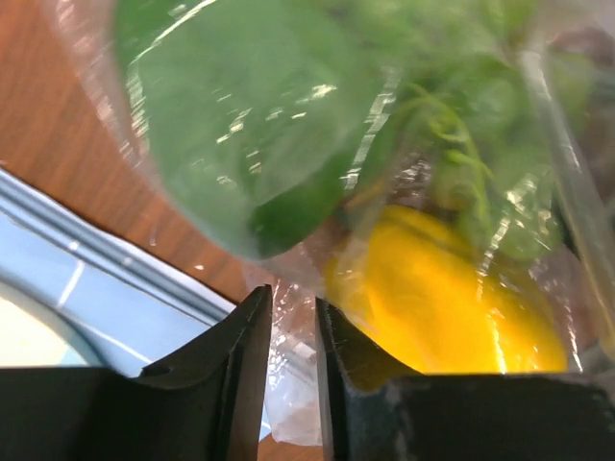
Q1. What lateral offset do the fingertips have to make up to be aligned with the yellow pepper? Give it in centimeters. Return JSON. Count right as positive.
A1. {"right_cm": 4.7}

